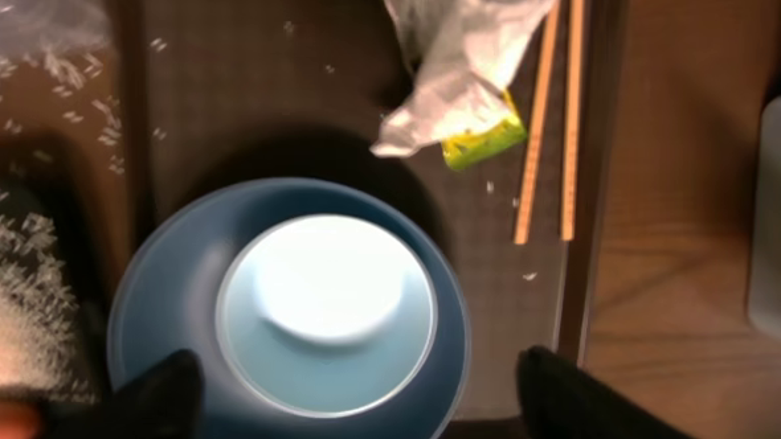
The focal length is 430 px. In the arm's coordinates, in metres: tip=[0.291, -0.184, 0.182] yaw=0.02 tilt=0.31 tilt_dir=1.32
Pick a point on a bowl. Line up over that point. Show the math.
Bowl: pixel (164, 303)
Spot straight below the gripper: (335, 226)
Error right in the image ≈ -0.105 m
Error up in the image ≈ -0.048 m
Image right, in the arm's axes = (cos(yaw), sin(yaw)) = (cos(0.02), sin(0.02)) = (1.000, 0.020)
Image up, in the arm's axes = (-sin(yaw), cos(yaw)) = (-0.020, 1.000)
Move = error right * image right + error up * image up = -0.105 * (1.000, 0.020) + (-0.048) * (-0.020, 1.000) = (-0.104, -0.050) m
Goal = tip + move = (0.291, -0.184) + (-0.104, -0.050) = (0.187, -0.234) m
Distance to move = sqrt((-0.104)^2 + (-0.050)^2) = 0.115 m
Already lined up (within 0.02 m)? 0.115 >= 0.02, so no
